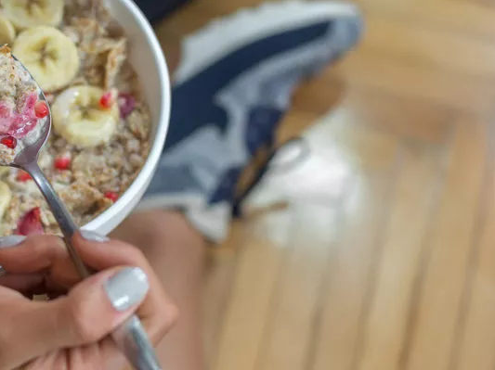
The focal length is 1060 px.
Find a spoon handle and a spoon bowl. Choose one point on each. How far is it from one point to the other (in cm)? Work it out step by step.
Spoon handle: pixel (58, 215), depth ≈ 43.9 cm
Spoon bowl: pixel (27, 149), depth ≈ 45.6 cm
Difference across the image ≈ 3.1 cm
Depth difference = 45.6 − 43.9 = 1.7 cm
Total distance = √(difference across the image² + depth difference²) = √(3.1² + 1.7²) = 3.5 cm
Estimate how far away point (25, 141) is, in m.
0.453
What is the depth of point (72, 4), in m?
0.516
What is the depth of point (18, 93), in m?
0.449
